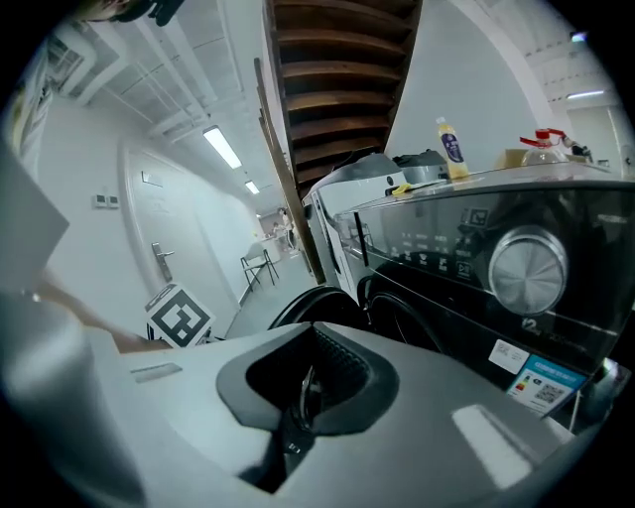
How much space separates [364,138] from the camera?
4.748 feet

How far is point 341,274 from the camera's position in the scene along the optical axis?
0.92 meters

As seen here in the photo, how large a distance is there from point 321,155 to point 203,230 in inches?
68.84

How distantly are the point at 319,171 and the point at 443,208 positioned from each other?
1.76m

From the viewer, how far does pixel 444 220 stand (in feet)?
0.40

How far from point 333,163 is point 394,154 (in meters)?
0.72

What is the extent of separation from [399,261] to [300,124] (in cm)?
146.9

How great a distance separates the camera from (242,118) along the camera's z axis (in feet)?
5.02

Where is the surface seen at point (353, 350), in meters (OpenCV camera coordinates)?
(0.019, 0.052, 0.068)

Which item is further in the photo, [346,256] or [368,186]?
[368,186]

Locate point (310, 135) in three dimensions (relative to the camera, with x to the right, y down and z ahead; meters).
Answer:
(-0.057, -1.033, 1.143)

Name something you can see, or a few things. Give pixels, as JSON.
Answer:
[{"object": "door", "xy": [309, 304]}, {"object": "control panel knob", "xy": [529, 262]}]

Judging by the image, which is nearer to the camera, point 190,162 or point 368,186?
point 368,186

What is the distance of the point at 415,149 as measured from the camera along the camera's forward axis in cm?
116.3

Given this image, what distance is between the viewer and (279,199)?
3853mm

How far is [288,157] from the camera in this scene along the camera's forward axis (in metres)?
1.41

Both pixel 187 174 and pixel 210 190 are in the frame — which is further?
pixel 210 190

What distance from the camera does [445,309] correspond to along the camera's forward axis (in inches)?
5.60
